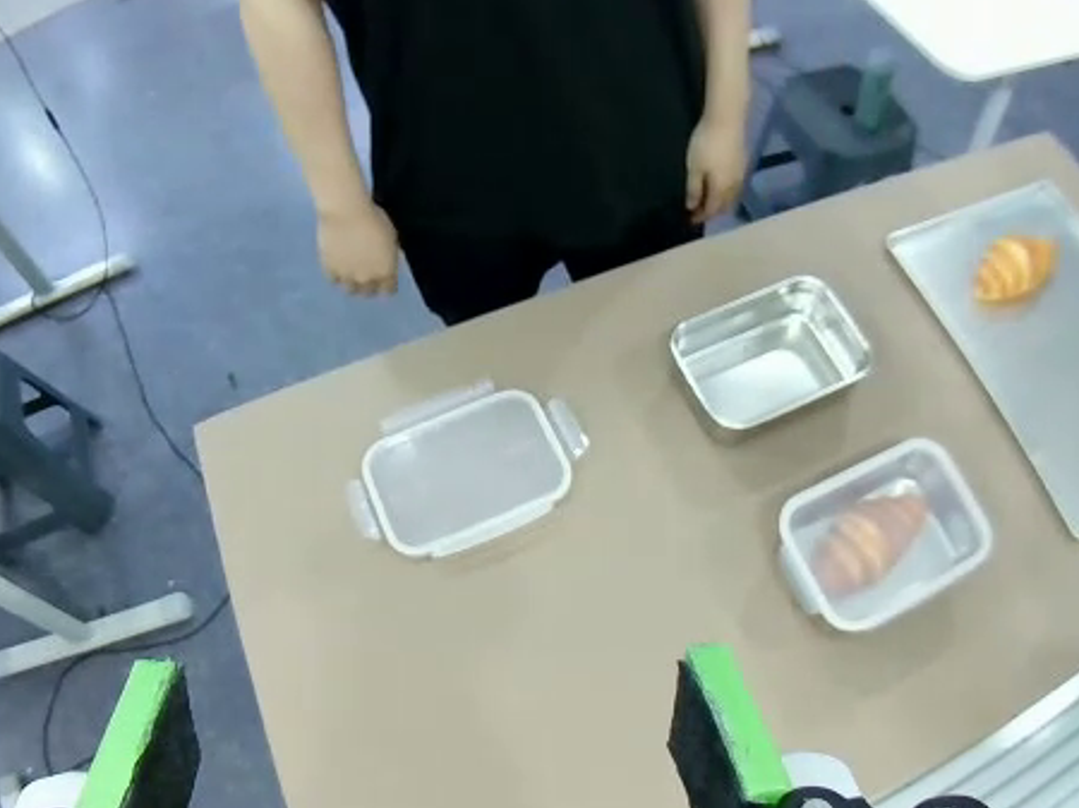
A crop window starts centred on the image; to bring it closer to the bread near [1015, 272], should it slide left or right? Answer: right
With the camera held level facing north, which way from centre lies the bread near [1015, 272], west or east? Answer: east
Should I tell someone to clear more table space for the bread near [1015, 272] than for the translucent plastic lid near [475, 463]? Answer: no
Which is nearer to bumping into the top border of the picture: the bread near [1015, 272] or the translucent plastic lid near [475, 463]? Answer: the bread
